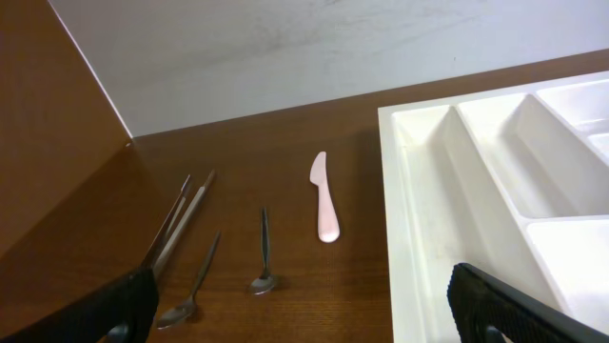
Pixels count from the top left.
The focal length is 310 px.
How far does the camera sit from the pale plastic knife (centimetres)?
31.6 cm.
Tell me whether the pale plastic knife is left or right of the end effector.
Right.
